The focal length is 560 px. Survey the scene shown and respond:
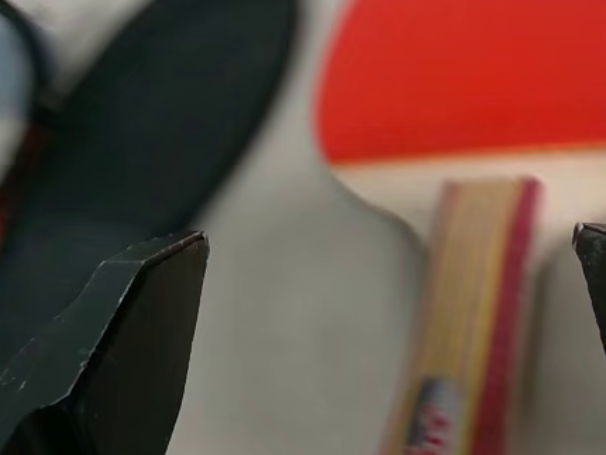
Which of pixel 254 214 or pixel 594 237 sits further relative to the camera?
pixel 254 214

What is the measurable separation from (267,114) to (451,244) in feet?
0.346

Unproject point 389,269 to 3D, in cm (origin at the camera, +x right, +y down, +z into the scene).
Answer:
(2.5, 1.2, 16.3)

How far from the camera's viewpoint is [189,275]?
0.093 meters

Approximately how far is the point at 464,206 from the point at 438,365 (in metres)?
0.042

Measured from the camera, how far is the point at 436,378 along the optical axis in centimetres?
12.7

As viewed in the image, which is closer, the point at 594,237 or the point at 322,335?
the point at 594,237

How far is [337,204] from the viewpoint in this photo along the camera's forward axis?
0.598ft

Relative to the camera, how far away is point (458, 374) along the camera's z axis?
0.124 m

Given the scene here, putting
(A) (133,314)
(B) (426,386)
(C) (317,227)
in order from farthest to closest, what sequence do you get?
(C) (317,227) > (B) (426,386) > (A) (133,314)

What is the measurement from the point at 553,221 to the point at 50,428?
0.120 m

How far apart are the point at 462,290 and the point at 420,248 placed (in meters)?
0.030

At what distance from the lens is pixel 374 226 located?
0.563 ft

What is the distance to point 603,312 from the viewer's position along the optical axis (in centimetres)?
9.2

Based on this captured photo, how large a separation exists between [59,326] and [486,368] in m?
0.090

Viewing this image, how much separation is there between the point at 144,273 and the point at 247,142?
14.5cm

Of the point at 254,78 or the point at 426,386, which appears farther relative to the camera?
the point at 254,78

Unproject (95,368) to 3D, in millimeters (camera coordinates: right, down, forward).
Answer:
(-23, 15, 63)

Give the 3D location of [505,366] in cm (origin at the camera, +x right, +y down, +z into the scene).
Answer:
(4.5, 3.1, 12.3)

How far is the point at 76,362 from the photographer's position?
63 millimetres

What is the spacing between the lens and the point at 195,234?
10.0cm

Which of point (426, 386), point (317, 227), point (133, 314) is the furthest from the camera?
point (317, 227)

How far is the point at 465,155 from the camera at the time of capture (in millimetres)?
160
